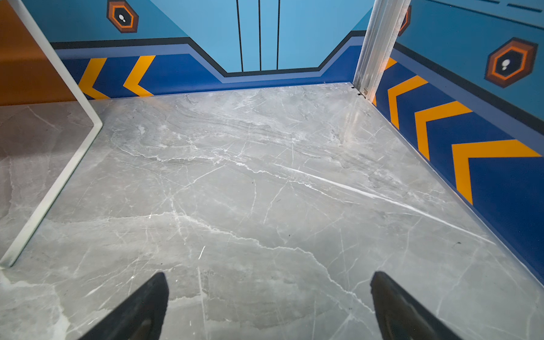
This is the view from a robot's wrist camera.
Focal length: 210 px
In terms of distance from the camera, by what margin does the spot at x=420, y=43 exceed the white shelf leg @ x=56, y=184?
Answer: 100 millimetres
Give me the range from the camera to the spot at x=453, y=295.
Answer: 172 millimetres
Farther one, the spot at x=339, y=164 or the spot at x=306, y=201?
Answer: The spot at x=339, y=164
